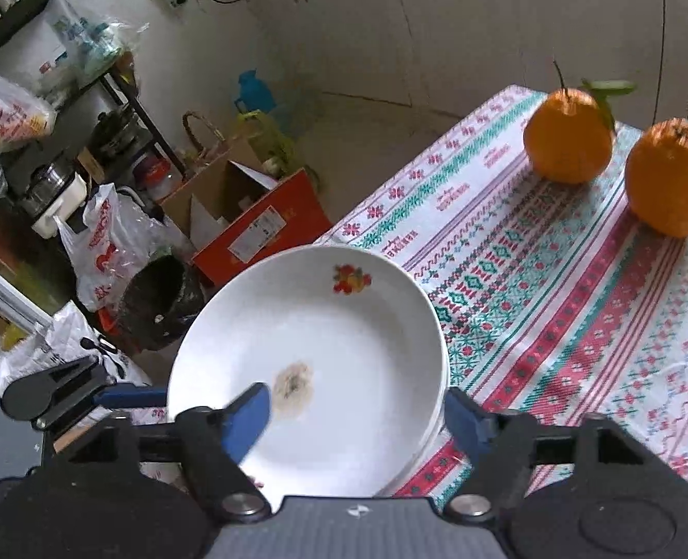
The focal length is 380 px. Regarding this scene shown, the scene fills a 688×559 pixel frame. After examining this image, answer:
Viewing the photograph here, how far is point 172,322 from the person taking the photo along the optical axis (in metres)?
0.811

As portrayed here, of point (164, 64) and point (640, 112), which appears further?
point (164, 64)

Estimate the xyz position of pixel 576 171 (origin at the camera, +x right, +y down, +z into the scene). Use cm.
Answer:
(18.5, -9.0, 26.1)

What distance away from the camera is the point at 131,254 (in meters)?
1.025

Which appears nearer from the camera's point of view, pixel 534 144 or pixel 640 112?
pixel 534 144

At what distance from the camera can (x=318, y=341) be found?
0.254 m

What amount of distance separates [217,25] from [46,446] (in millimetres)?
1679

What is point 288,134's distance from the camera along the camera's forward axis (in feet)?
5.029

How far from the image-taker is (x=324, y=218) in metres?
0.899

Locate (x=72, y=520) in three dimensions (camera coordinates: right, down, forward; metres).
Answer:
(-0.043, 0.036, 0.039)

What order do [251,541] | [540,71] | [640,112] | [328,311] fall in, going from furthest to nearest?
1. [540,71]
2. [640,112]
3. [328,311]
4. [251,541]

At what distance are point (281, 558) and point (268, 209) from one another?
2.561 feet

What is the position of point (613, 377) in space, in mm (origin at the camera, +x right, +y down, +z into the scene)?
(166, 58, 189)

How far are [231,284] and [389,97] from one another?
4.184 feet

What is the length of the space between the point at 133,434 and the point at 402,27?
1251 mm

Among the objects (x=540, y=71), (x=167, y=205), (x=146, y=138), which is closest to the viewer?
(x=540, y=71)

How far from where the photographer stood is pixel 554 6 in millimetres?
616

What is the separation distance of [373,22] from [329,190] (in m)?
0.604

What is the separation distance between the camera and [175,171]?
50.23 inches

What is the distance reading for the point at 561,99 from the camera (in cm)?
24.3

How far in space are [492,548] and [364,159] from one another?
53.82 inches

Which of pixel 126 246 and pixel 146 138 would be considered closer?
pixel 126 246

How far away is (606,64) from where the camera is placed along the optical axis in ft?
2.069
